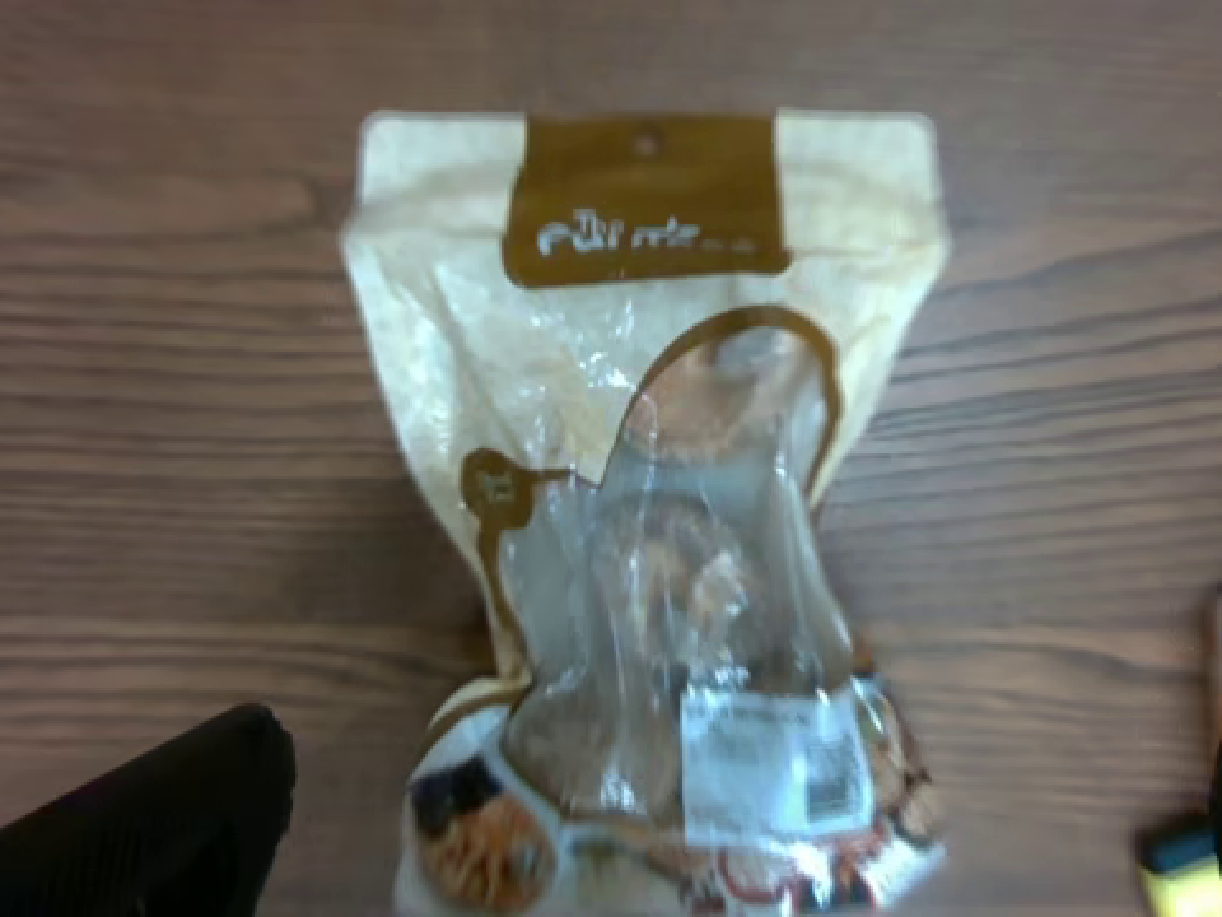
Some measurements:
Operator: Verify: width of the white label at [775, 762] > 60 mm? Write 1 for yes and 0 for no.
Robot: 0
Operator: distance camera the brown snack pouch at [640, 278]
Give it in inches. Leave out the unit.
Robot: 8.7
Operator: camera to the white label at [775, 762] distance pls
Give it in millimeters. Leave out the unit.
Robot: 208
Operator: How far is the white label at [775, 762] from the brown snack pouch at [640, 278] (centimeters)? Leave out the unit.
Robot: 13.0
